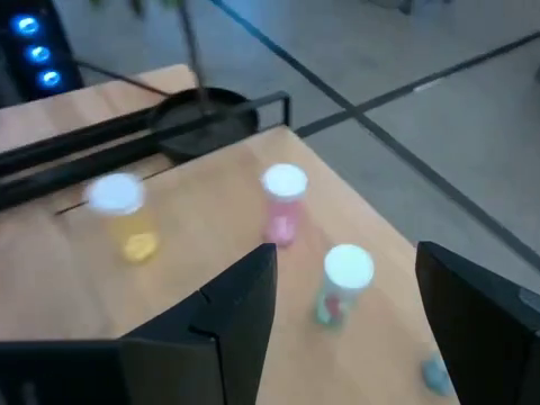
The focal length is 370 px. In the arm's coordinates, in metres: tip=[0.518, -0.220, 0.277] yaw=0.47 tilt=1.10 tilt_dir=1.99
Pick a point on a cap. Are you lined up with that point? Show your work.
Cap: at (349, 260)
Where the gripper would land, going straight down: (313, 389)
Offset right in the image ~ 0.012 m
Offset up in the image ~ 0.046 m
Image right, in the arm's axes = (cos(yaw), sin(yaw)) = (cos(0.47), sin(0.47)) = (0.892, 0.453)
Image up, in the arm's axes = (-sin(yaw), cos(yaw)) = (-0.453, 0.892)
Move = offset right * image right + offset up * image up = 0.012 * (0.892, 0.453) + 0.046 * (-0.453, 0.892) = (-0.010, 0.046) m
Target = tip + move = (0.518, -0.220) + (-0.010, 0.046) = (0.508, -0.174) m
Length of the move = sqrt((-0.010)**2 + 0.046**2) = 0.047 m
Lined up (within 0.02 m)? 0.047 >= 0.02, so no
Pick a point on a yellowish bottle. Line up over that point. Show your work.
Yellowish bottle: at (116, 191)
Where the gripper would land, going straight down: (313, 389)
Offset right in the image ~ -0.117 m
Offset up in the image ~ 0.079 m
Image right, in the arm's axes = (cos(yaw), sin(yaw)) = (cos(0.47), sin(0.47)) = (0.892, 0.453)
Image up, in the arm's axes = (-sin(yaw), cos(yaw)) = (-0.453, 0.892)
Move = offset right * image right + offset up * image up = -0.117 * (0.892, 0.453) + 0.079 * (-0.453, 0.892) = (-0.140, 0.017) m
Target = tip + move = (0.518, -0.220) + (-0.140, 0.017) = (0.378, -0.203) m
Length of the move = sqrt((-0.140)**2 + 0.017**2) = 0.141 m
Already lined up (within 0.02 m)? 0.141 >= 0.02, so no
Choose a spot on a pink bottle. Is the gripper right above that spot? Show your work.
Pink bottle: at (284, 179)
Where the gripper would land, going straight down: (313, 389)
Offset right in the image ~ -0.026 m
Offset up in the image ~ 0.099 m
Image right, in the arm's axes = (cos(yaw), sin(yaw)) = (cos(0.47), sin(0.47)) = (0.892, 0.453)
Image up, in the arm's axes = (-sin(yaw), cos(yaw)) = (-0.453, 0.892)
Move = offset right * image right + offset up * image up = -0.026 * (0.892, 0.453) + 0.099 * (-0.453, 0.892) = (-0.068, 0.077) m
Target = tip + move = (0.518, -0.220) + (-0.068, 0.077) = (0.450, -0.143) m
Length of the move = sqrt((-0.068)**2 + 0.077**2) = 0.103 m
Lined up (within 0.02 m)? 0.103 >= 0.02, so no
